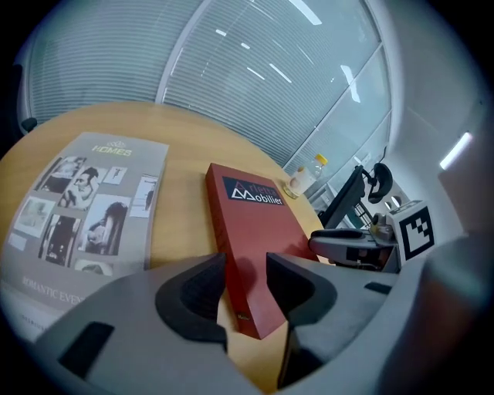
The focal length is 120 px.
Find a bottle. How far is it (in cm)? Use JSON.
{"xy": [306, 176], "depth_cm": 34.1}
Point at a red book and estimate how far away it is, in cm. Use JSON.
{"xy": [255, 222], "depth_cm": 16.6}
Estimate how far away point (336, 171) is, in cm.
155.1
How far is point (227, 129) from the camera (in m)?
0.585
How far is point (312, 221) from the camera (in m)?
0.369
